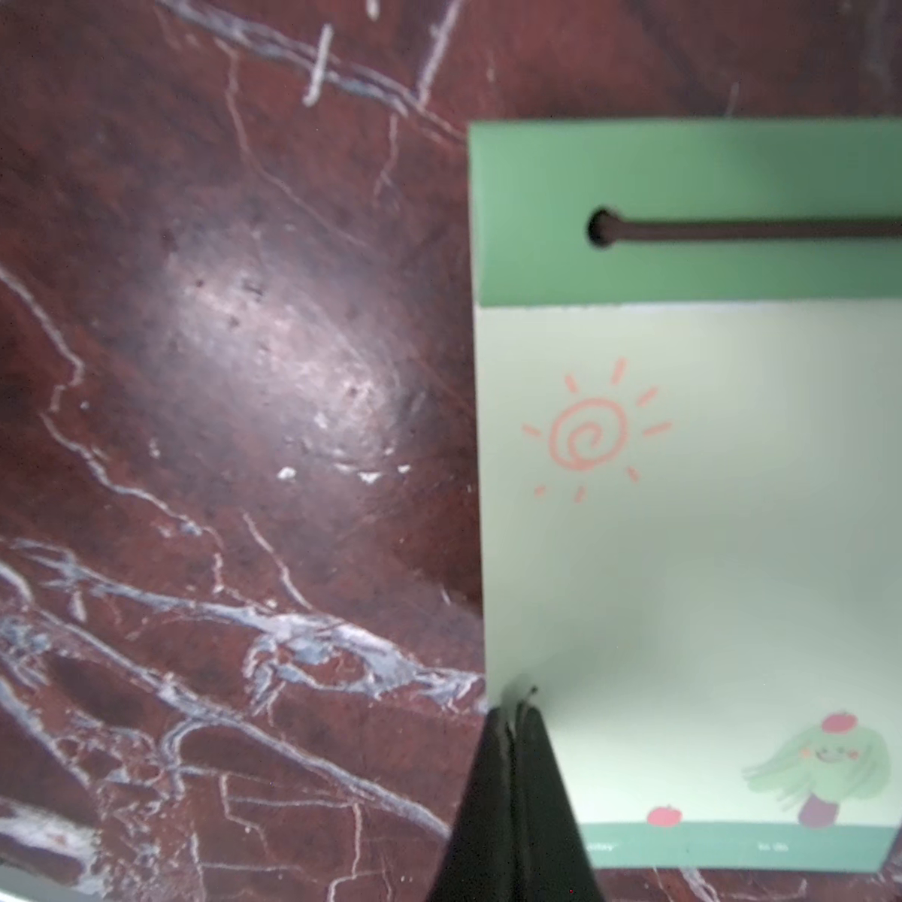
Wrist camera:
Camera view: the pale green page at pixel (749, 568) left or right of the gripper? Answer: right
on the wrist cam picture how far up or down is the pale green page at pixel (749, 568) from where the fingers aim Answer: up 3.4 centimeters
